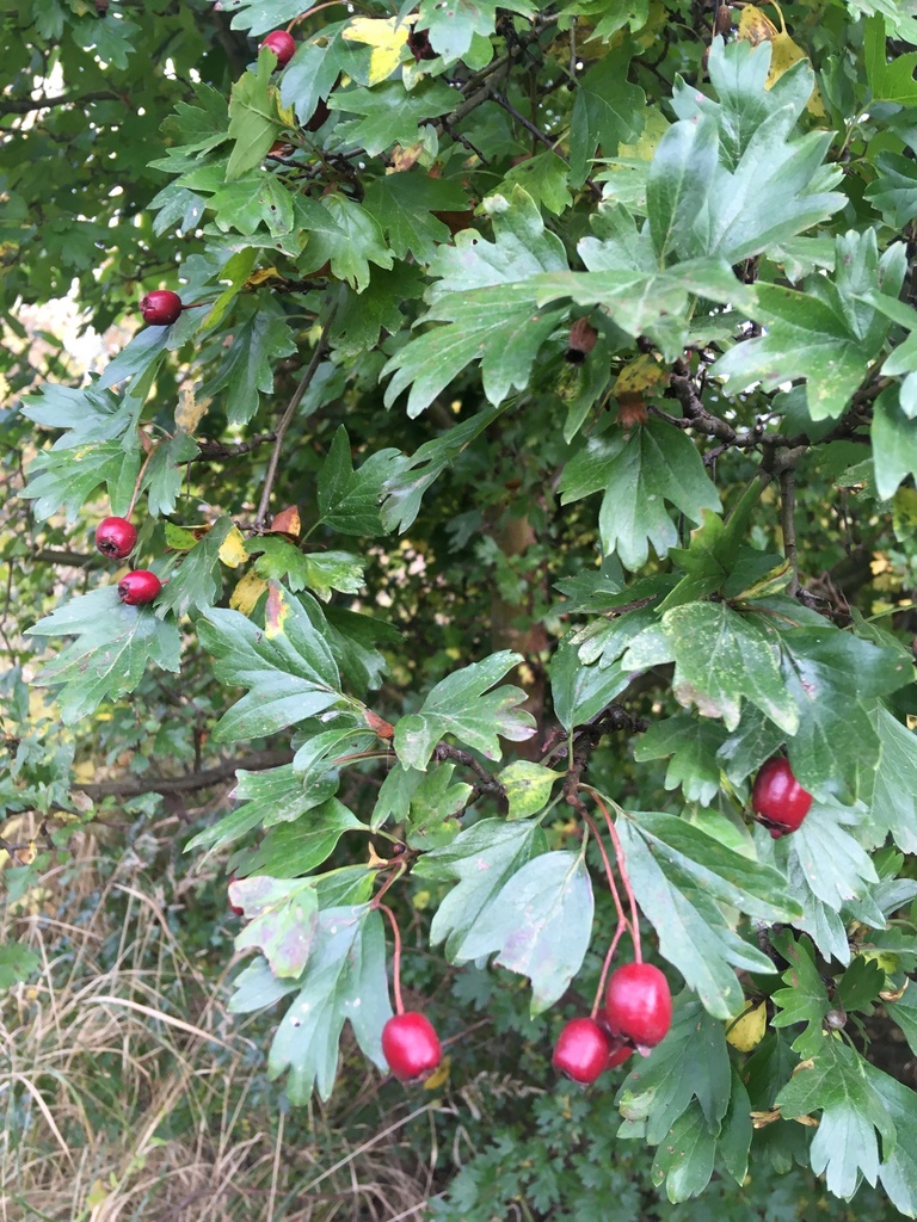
**Question:** Is the hawthorn fruit near [779, 798] nearer than 10 centimeters to the camera or not?
**Answer:** No

**Question:** Say the depth of the cluster of red berries near [616, 1024].
**Answer:** 14.8 centimeters

**Question:** Can you tell how far the red stem near [622, 876] is from the camera?
**Answer:** 14.9 centimeters

**Question:** Checking: how far is the green leaf near [696, 900] from my camera right now?
**Answer:** 15.1 centimeters

**Question:** Who's closer to the camera, the spot at [247, 127] or the spot at [776, 221]?
**Answer:** The spot at [776, 221]

**Question:** Distance from the branch near [289, 419] to the hawthorn fruit near [779, 798]?
**Answer:** 12.8 centimeters

